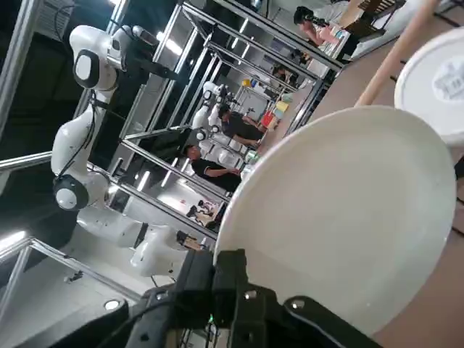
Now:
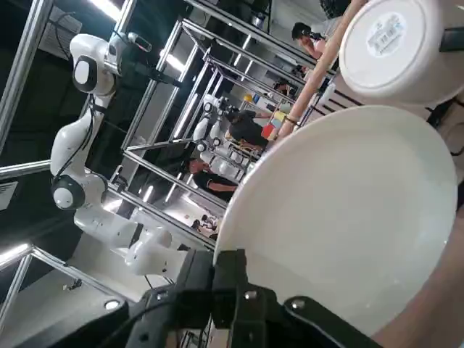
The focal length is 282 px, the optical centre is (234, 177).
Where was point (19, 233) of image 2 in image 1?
[12, 221]
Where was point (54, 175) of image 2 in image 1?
[56, 175]
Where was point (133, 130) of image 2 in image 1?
[131, 119]
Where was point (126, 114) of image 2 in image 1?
[121, 99]
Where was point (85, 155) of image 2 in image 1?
[87, 153]
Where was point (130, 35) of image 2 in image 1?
[135, 28]
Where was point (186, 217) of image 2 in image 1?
[182, 202]
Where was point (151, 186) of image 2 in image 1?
[148, 172]
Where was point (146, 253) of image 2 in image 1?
[152, 254]
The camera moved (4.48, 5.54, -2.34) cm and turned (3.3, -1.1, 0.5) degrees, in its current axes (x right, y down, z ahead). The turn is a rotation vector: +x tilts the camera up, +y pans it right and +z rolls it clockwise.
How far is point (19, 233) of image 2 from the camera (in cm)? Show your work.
In image 1: (12, 221)
Lens distortion: small
Corrected for the turn = (12, 221) rotated by (-3.3, 1.1, -0.5) degrees = (19, 239)
Parallax in y = 239 - 233 = 6 px, too small to triangulate
Depth ≈ 407.3 cm
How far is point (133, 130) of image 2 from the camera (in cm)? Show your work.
In image 1: (131, 119)
Lens distortion: small
Corrected for the turn = (131, 119) rotated by (-3.3, 1.1, -0.5) degrees = (138, 137)
Parallax in y = 137 - 130 = 7 px, too small to triangulate
Depth ≈ 238.2 cm
